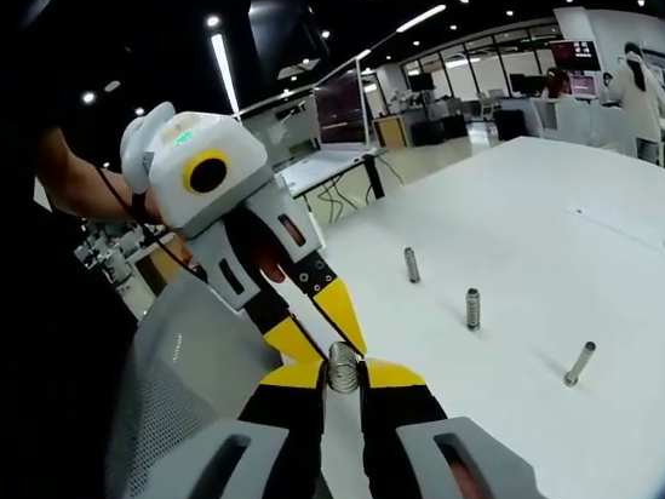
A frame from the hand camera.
**Question:** Camera-to-spot at pixel column 227, row 109 range?
**Answer:** The spot at pixel column 227, row 109 sits about 537.5 cm away.

**Question:** What distance is the spot at pixel column 224, row 323 from the camera at?
**Answer:** About 33.7 cm.

**Question:** how far is the spring seen at column 342, row 372 from the spot at pixel column 227, row 109 in real life
**Answer:** I'd say 689.3 cm.

**Question:** Work out how far the spot at pixel column 164, row 188 is from the spot at pixel column 406, row 350.
**Answer:** Estimated: 28.2 cm.

**Question:** Estimate depth: the spring seen at column 342, row 372.
**Answer:** It's roughly 11.5 cm from the lens.

**Question:** Going by depth from the camera, is the spot at pixel column 179, row 190 the nearer one relative to the spot at pixel column 406, row 350?
**Answer:** yes

